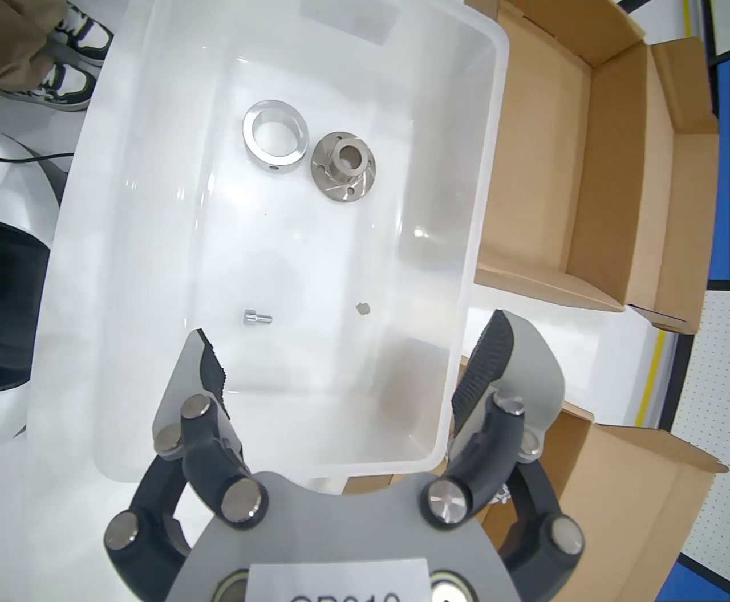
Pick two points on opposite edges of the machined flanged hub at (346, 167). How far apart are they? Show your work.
Physical span: about 5.7 cm
Edge pixels: (311, 167), (375, 167)
Apparent span = 375 - 311 = 64 px
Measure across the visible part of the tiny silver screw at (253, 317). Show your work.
Physical span: about 2.2 cm
Edge pixels: (243, 317), (271, 317)
Apparent span = 271 - 243 = 28 px
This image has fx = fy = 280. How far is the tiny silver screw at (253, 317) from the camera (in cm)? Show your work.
Distance from the camera = focal length * physical span / apparent span = 280 * 2.2 / 28 = 22.0 cm
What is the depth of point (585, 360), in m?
0.362
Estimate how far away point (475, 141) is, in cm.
17.6
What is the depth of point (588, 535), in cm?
27.1
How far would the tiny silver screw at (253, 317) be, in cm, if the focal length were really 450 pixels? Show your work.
Distance from the camera = focal length * physical span / apparent span = 450 * 2.2 / 28 = 35.4 cm
